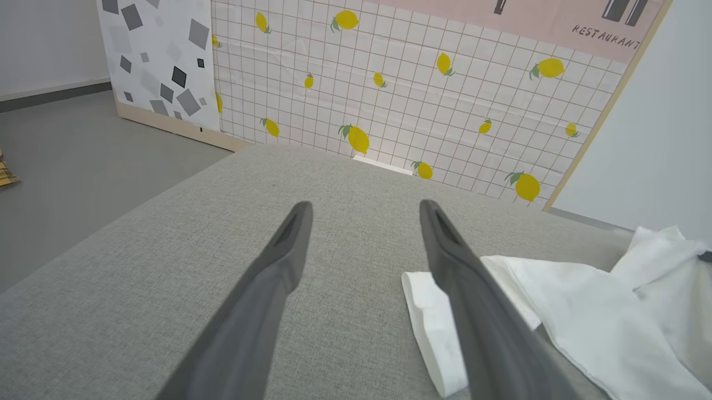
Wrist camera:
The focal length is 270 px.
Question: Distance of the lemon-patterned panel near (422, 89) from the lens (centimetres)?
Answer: About 84.1 centimetres

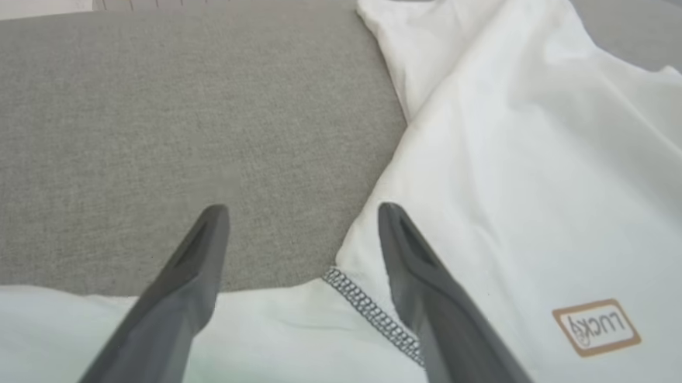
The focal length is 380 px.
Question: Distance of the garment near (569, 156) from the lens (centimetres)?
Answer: About 24.4 centimetres

